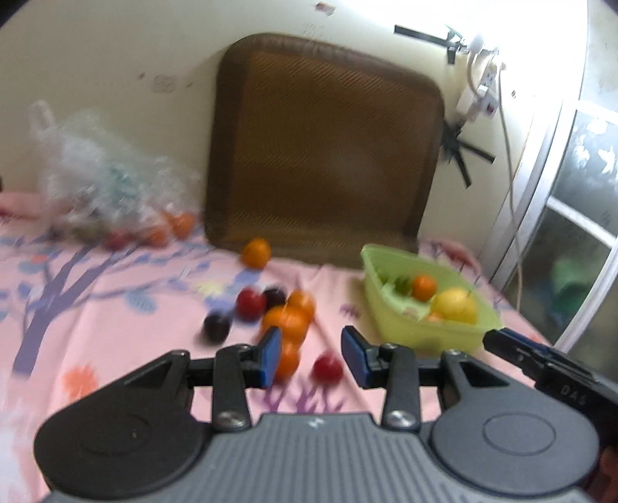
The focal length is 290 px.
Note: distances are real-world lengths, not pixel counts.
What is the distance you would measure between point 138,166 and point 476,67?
22.81 inches

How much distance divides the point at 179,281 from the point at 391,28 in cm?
48.7

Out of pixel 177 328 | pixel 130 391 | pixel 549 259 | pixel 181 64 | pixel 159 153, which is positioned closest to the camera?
pixel 130 391

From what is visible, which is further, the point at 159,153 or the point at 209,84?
the point at 159,153

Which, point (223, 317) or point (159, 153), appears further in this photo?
point (159, 153)

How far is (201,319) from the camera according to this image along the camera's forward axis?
0.817 feet

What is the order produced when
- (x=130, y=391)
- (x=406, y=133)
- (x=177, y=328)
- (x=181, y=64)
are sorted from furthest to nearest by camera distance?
1. (x=406, y=133)
2. (x=181, y=64)
3. (x=177, y=328)
4. (x=130, y=391)

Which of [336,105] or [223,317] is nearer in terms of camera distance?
[223,317]

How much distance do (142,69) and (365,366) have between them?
0.45 meters

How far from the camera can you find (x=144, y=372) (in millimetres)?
74

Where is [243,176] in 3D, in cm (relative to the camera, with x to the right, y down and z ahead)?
(-10.8, -13.3, 40.6)

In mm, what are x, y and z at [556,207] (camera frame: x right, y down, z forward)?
(561, -134, 485)

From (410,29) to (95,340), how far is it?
0.59 meters

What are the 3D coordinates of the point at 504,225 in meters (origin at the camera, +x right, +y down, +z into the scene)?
(0.462, -0.097, 0.590)

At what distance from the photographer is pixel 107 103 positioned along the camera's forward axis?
0.953 feet

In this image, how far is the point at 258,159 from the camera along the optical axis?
0.40 m

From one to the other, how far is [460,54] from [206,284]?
568 mm

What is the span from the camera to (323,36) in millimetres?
328

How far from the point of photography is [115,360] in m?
0.17

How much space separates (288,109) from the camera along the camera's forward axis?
1.204ft

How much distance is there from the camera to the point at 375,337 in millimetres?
296

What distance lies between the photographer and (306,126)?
0.39m

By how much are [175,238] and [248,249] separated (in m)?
0.11
